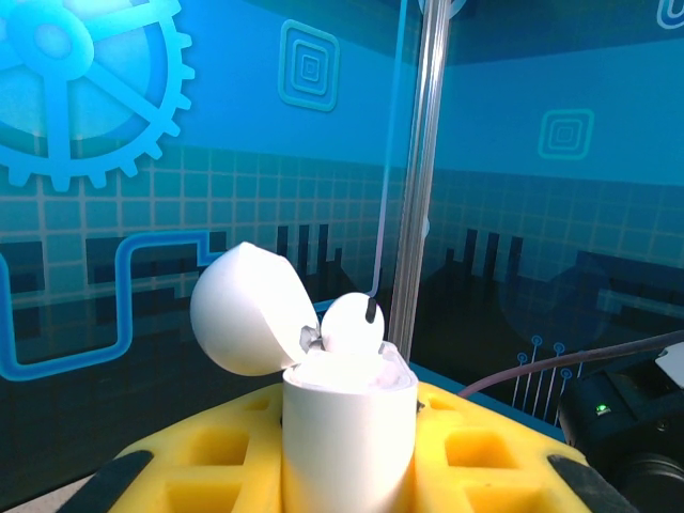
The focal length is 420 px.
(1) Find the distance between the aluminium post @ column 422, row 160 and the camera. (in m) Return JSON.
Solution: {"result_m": 0.810}
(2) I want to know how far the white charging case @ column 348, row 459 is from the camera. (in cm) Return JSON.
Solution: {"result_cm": 5.7}
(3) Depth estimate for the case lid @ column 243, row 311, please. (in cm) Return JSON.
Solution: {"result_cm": 5.9}
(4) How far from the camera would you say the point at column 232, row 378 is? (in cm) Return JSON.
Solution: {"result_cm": 63.2}
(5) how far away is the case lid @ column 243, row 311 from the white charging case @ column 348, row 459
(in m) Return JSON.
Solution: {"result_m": 0.025}
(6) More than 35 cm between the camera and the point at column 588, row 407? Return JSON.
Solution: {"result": false}
